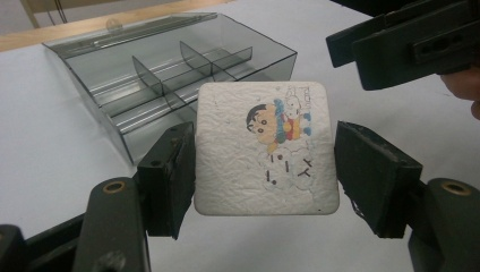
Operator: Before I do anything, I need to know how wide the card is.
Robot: 5.1 centimetres.
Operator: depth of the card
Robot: 8.8 centimetres.
